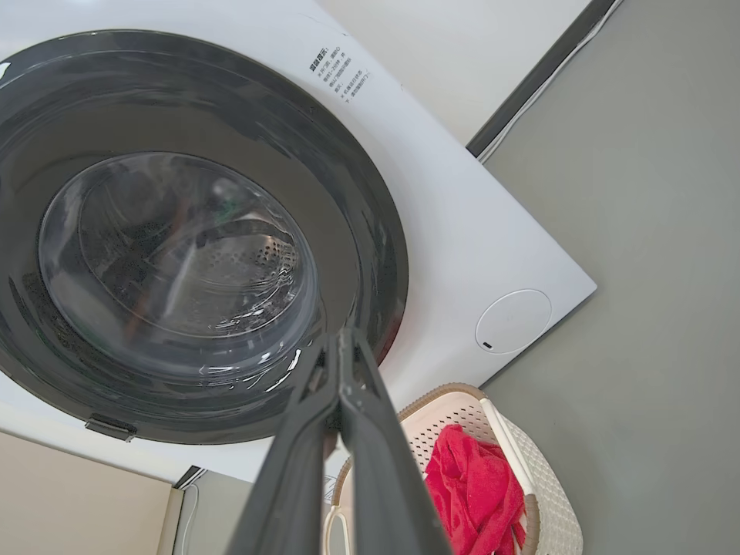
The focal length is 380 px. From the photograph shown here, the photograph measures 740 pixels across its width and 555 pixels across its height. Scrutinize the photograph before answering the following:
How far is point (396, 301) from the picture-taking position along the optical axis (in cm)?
39.7

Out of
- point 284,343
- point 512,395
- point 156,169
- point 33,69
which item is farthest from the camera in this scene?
point 512,395

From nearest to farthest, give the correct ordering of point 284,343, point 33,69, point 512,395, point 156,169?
point 33,69, point 156,169, point 284,343, point 512,395

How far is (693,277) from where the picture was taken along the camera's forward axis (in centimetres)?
46.8

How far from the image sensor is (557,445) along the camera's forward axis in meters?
0.479

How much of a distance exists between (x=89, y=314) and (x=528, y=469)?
49.1 cm

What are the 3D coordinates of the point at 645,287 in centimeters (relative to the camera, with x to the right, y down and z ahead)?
(35.3, 1.4, 50.2)

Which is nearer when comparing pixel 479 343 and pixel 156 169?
pixel 156 169

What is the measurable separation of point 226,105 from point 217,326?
282mm

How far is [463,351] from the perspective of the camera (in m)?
0.518

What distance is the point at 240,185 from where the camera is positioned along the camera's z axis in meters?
0.359

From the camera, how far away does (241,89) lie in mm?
267

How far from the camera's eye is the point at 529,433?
51.1 cm

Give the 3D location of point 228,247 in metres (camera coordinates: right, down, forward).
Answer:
(-0.161, -0.034, 0.412)

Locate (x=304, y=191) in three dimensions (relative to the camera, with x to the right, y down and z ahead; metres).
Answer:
(-0.058, -0.075, 0.325)

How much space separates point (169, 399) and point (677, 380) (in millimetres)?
594

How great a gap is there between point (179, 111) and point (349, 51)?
0.476 ft

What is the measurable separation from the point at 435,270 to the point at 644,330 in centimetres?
27.3

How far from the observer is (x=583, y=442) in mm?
461

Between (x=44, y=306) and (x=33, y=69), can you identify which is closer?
(x=33, y=69)

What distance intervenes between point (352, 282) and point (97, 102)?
264 mm

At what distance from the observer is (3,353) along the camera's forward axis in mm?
366

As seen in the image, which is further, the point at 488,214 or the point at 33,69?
the point at 488,214
